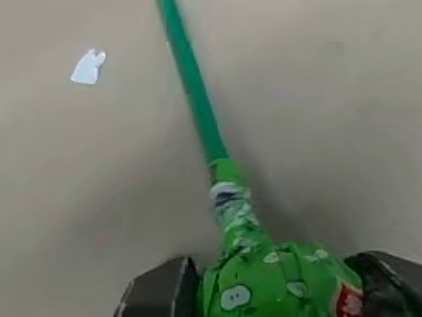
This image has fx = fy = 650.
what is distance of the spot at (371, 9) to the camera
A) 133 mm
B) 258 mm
A) 133 mm

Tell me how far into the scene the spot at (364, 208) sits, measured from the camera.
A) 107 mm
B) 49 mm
A) 107 mm

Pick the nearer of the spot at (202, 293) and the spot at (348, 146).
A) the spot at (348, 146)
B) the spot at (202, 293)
B) the spot at (202, 293)

